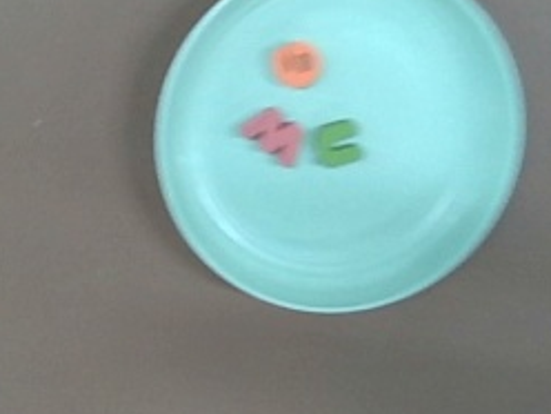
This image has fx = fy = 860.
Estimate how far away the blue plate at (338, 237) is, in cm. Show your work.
Real size ≈ 19.9 cm
Opposite edges: (156, 132), (523, 132)
Size in pixels = 523 - 156 = 367 px
Distance from the camera = focal length * real size / size in pixels = 860 * 19.9 / 367 = 46.6 cm
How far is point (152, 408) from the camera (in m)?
0.54
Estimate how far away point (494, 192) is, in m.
0.48
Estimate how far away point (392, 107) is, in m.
0.48
